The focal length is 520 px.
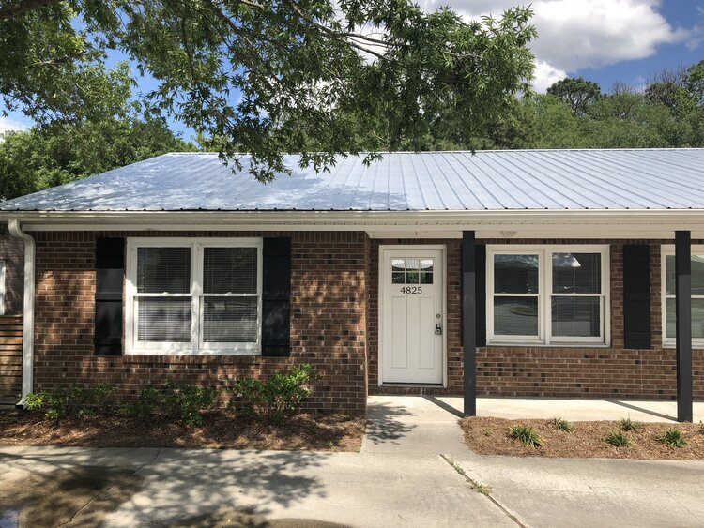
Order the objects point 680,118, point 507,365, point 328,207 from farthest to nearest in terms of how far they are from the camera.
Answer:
point 680,118 > point 507,365 > point 328,207

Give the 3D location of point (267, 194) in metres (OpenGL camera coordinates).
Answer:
(-1.17, 0.97, -7.25)

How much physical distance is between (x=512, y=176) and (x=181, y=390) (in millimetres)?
5822

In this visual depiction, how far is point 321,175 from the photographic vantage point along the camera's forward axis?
854 centimetres

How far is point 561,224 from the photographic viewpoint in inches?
255

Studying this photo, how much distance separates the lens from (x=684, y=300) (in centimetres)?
652

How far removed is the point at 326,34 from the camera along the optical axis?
5539 millimetres

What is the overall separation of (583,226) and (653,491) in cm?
318

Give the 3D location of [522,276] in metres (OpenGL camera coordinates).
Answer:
(2.70, -0.19, -8.22)

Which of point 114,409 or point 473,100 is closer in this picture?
point 473,100

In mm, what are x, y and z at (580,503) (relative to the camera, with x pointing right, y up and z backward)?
(1946, -2038, -4418)

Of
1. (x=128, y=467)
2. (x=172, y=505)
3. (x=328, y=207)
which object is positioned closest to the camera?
(x=172, y=505)

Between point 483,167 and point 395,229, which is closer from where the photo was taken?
point 395,229

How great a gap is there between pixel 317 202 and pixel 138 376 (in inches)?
131

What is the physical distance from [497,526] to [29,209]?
635 cm

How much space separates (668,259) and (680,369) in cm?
230

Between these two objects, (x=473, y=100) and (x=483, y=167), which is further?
(x=483, y=167)

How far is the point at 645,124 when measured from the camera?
31.1 metres

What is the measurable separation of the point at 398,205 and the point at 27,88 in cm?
631

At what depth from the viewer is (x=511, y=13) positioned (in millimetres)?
4949

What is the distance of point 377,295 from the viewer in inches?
323

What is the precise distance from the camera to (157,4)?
721 centimetres

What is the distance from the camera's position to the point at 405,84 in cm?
558
